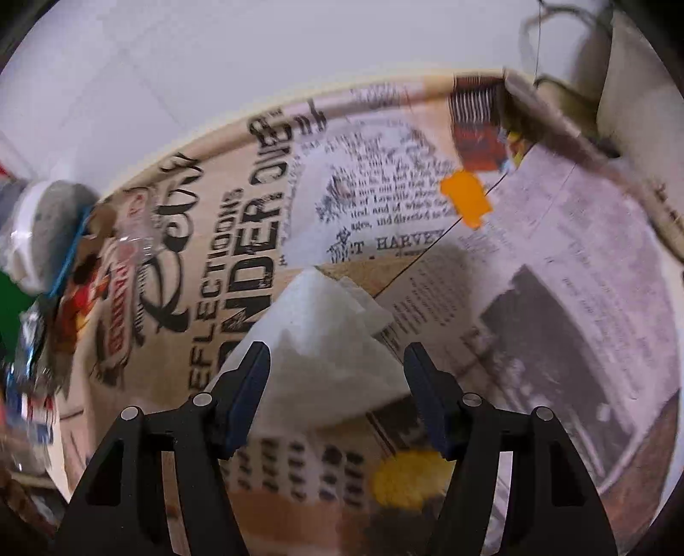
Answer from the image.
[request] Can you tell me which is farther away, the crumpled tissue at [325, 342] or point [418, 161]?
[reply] point [418, 161]
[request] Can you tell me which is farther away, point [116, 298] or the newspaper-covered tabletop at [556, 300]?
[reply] point [116, 298]
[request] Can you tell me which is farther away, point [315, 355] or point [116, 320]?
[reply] point [116, 320]
